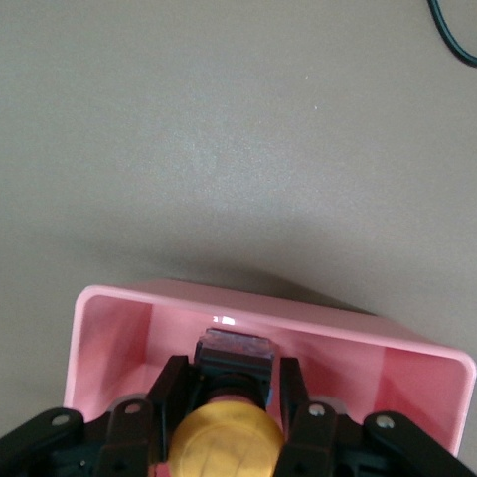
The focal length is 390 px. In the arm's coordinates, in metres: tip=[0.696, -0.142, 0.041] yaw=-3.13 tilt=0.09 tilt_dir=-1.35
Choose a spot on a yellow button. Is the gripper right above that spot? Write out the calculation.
Yellow button: pixel (227, 437)
Spot straight below the gripper: (236, 380)
Offset right in the picture ≈ 0.001 m
Offset up in the picture ≈ 0.003 m
Picture right, in the arm's axes = (cos(yaw), sin(yaw)) = (cos(-3.13), sin(-3.13)) = (-1.000, -0.012)
Picture up, in the arm's axes = (-sin(yaw), cos(yaw)) = (0.012, -1.000)
Move = offset right · picture right + offset up · picture up = 0.001 · (-1.000, -0.012) + 0.003 · (0.012, -1.000) = (-0.001, -0.003) m
New position = tip + move = (0.696, -0.142) + (-0.001, -0.003) = (0.695, -0.145) m
Length of the move = √((-0.001)² + (-0.003)²) = 0.003 m
Lined up (within 0.02 m)? 0.003 < 0.02, so yes
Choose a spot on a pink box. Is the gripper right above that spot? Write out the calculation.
Pink box: pixel (364, 360)
Spot straight below the gripper: (236, 380)
Offset right in the picture ≈ 0.065 m
Offset up in the picture ≈ -0.007 m (as if seen from straight overhead; perspective puts the point's pixel above the landing spot)
Picture right, in the arm's axes = (cos(yaw), sin(yaw)) = (cos(-3.13), sin(-3.13)) = (-1.000, -0.012)
Picture up, in the arm's axes = (-sin(yaw), cos(yaw)) = (0.012, -1.000)
Move = offset right · picture right + offset up · picture up = 0.065 · (-1.000, -0.012) + (-0.007) · (0.012, -1.000) = (-0.065, 0.006) m
New position = tip + move = (0.696, -0.142) + (-0.065, 0.006) = (0.631, -0.136) m
Length of the move = √((-0.065)² + 0.006²) = 0.065 m
Lined up (within 0.02 m)? 0.065 ≥ 0.02, so no
